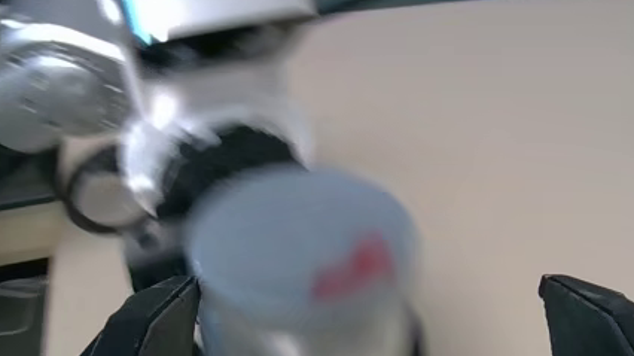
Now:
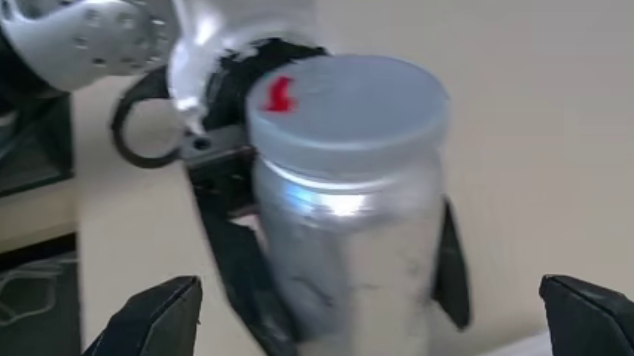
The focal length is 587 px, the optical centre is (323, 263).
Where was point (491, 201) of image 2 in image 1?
[475, 283]
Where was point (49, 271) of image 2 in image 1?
[29, 292]
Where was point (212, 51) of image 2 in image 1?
[170, 134]
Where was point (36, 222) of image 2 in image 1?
[22, 241]
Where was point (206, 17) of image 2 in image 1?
[162, 97]
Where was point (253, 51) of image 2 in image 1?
[216, 140]
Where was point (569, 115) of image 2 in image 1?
[563, 198]
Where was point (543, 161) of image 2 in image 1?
[532, 245]
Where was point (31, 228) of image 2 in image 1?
[17, 247]
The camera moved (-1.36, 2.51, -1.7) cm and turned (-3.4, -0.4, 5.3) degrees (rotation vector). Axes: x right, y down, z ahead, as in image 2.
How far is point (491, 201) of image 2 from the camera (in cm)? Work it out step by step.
Same point in image 1: (475, 283)
Lens distortion: small
Without the rotation = (475, 283) rotated by (3.4, 0.4, -5.3) degrees = (479, 234)
Shift in y = 234 - 201 = 33 px
Pixels from centre = 234 - 263 = -29 px
Depth = (focal length * move down - pixels from centre * move ahead) / shift = (587 * 2.51 - (-29) * (-1.7)) / 33 = (1473.37 - 49.3) / 33 = 1424.07 / 33 = 43.2 cm
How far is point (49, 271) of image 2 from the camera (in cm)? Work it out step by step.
Same point in image 1: (29, 292)
Lens distortion: small
Without the rotation = (29, 292) rotated by (3.4, 0.4, -5.3) degrees = (37, 284)
Shift in y = 284 - 271 = 13 px
Pixels from centre = 284 - 263 = 21 px
Depth = (focal length * move down - pixels from centre * move ahead) / shift = (587 * 2.51 - 21 * (-1.7)) / 13 = (1473.37 - (-35.7)) / 13 = 1509.07 / 13 = 116.1 cm
